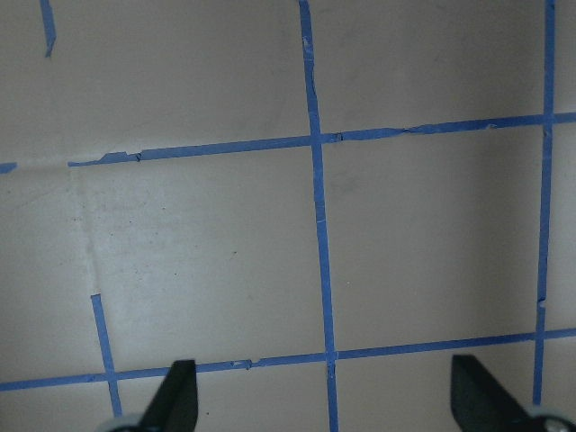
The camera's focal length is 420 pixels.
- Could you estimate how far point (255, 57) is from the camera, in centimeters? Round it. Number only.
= 41
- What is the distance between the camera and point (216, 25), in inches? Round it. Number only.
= 16
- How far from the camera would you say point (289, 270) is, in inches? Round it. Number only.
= 18
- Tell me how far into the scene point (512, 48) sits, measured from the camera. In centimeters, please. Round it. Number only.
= 41
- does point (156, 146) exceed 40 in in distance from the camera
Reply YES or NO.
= NO.
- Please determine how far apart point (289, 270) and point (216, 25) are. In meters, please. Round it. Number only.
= 0.26
